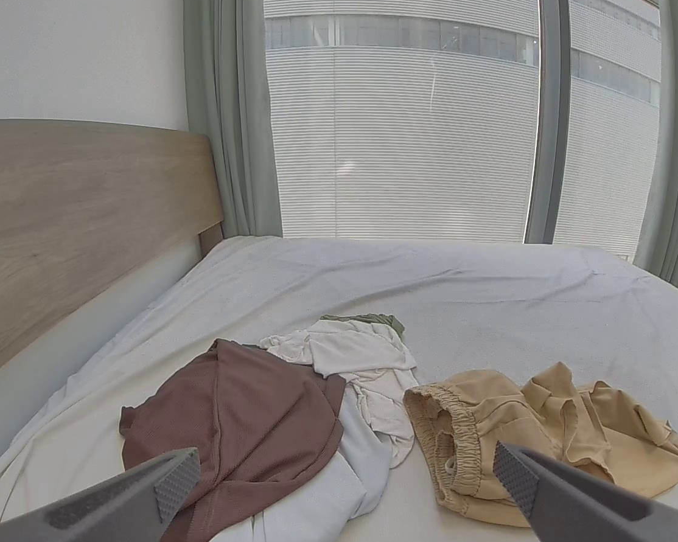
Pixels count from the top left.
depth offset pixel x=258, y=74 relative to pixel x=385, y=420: 30.2 inches
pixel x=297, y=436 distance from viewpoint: 14.0 inches
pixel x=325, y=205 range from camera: 60.6 inches
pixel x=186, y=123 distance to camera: 48.6 inches
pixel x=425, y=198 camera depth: 60.0 inches
